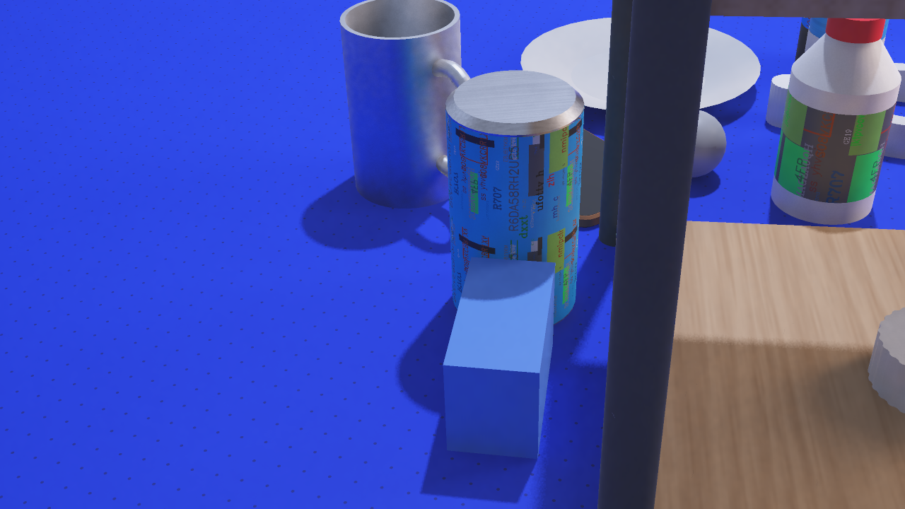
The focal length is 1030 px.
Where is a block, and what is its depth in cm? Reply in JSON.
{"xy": [500, 358], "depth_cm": 44.0}
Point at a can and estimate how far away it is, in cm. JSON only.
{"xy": [515, 175], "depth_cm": 47.5}
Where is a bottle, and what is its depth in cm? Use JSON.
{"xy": [836, 124], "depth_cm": 57.5}
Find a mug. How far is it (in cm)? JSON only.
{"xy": [401, 97], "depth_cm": 59.8}
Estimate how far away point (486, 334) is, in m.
0.454
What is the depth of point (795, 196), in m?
0.612
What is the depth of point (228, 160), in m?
0.700
